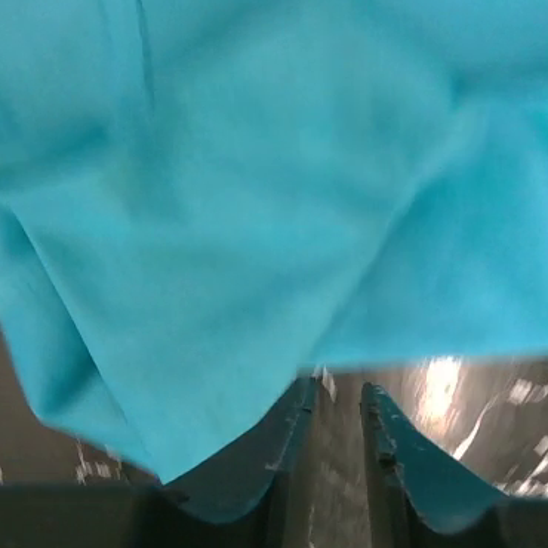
Within 0.6 inches, is the end effector aimed at the cloth located at (240, 178)?
Answer: No
How far is it, along the gripper's heading, from the fingertips to the cloth located at (240, 178) (inches)? A rough figure will do. Just the number.
Answer: 4
